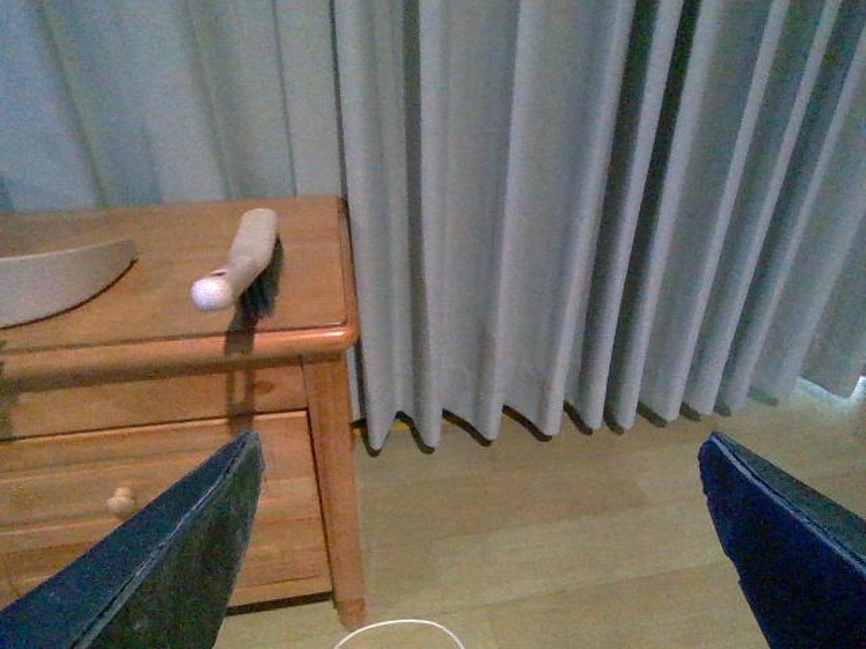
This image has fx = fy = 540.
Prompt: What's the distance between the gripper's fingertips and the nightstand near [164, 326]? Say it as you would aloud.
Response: Forty-four centimetres.

